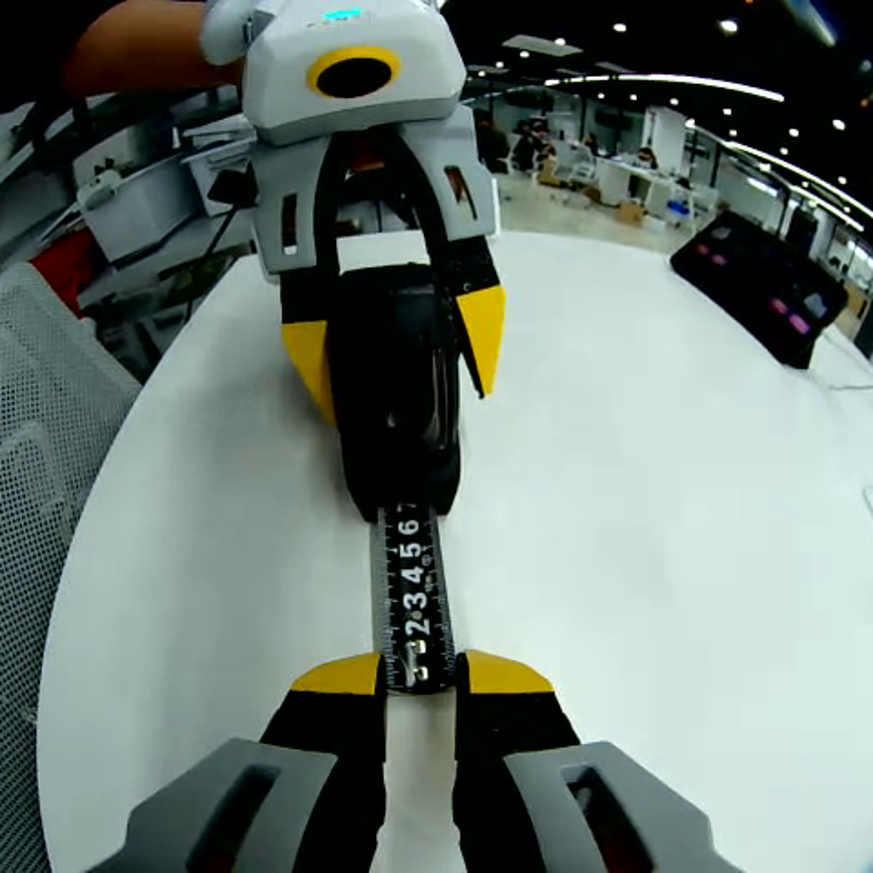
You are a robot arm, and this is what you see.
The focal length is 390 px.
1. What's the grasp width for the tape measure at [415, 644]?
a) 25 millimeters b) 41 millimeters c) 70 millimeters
a)
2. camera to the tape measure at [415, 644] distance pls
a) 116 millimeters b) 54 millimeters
a)
